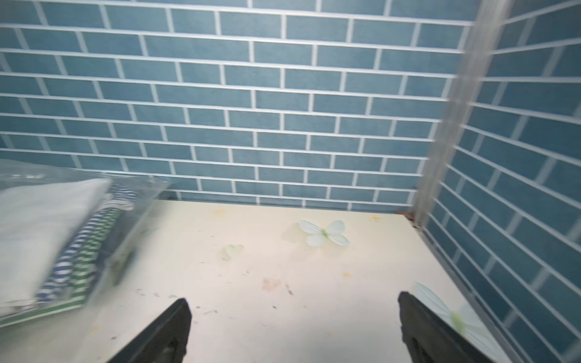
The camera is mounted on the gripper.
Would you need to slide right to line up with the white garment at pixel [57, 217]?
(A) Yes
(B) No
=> B
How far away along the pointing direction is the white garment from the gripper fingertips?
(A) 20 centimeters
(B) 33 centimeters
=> A
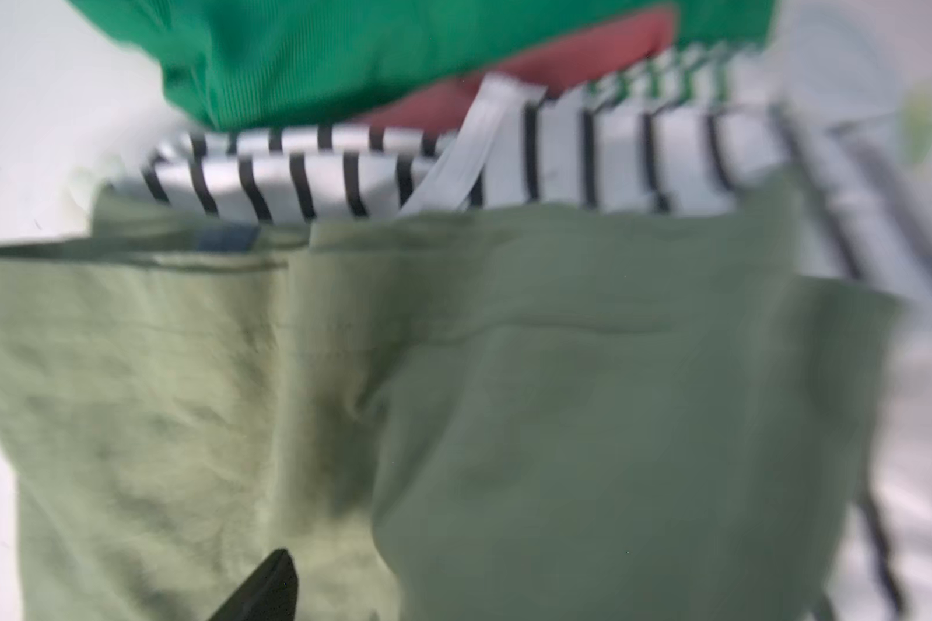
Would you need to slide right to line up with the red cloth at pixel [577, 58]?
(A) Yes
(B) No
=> A
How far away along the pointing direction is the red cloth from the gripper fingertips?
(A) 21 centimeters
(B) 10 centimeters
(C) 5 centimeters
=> B
